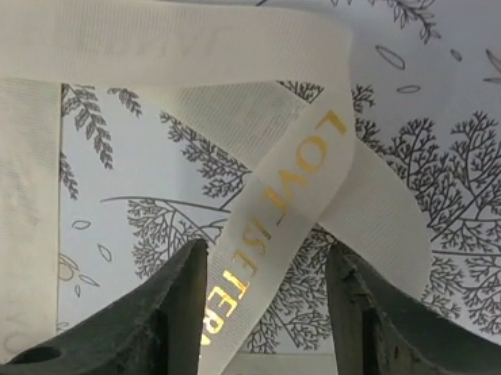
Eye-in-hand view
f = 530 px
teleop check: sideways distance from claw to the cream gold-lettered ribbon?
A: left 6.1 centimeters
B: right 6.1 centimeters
A

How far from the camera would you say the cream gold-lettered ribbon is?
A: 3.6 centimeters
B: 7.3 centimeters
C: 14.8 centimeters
C

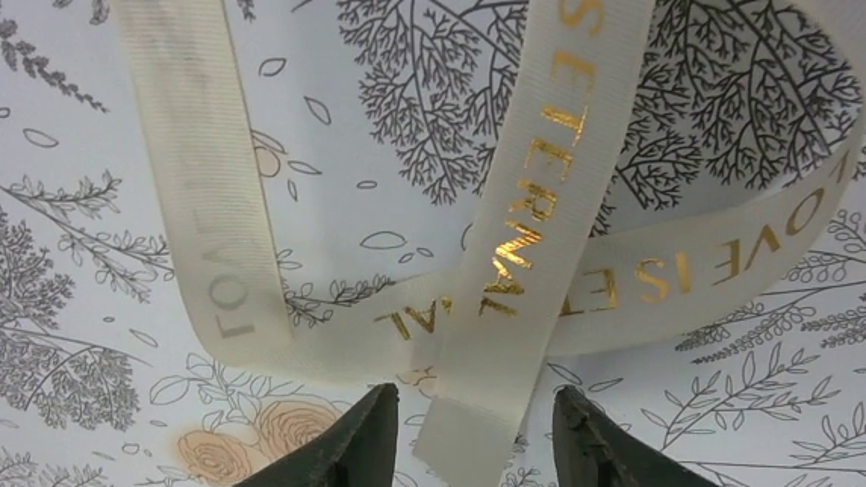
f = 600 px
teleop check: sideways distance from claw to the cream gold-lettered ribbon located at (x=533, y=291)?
right 1.4 centimeters

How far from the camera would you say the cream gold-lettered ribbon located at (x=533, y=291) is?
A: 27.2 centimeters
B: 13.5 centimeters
B

